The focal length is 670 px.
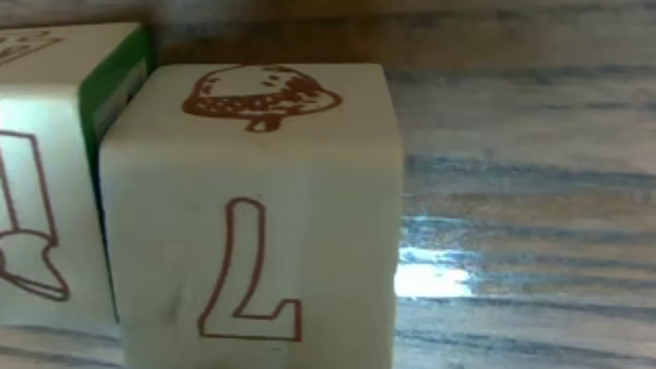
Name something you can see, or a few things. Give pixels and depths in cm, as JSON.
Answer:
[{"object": "lettered cube", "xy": [254, 229], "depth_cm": 6.7}]

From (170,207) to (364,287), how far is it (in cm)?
2.1

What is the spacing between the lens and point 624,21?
0.09 m

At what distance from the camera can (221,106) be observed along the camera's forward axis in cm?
7.4

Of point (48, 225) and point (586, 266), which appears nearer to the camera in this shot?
point (48, 225)

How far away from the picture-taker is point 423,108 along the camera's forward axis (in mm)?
94

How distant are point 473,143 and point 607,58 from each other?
0.065ft

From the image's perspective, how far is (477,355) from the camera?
11.3 cm

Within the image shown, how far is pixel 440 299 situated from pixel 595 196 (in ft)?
0.09

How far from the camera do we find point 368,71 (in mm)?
87

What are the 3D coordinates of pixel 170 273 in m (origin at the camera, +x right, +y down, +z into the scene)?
(-0.017, 0.009, 0.069)

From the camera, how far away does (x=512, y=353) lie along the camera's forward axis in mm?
113

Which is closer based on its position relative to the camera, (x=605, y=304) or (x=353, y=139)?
(x=353, y=139)

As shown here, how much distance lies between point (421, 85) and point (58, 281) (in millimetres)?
53

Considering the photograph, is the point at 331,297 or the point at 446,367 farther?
the point at 446,367

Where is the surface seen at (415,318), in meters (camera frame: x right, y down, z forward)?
(0.013, 0.021, 0.110)

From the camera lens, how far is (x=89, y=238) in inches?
2.68

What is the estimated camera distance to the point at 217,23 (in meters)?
0.09
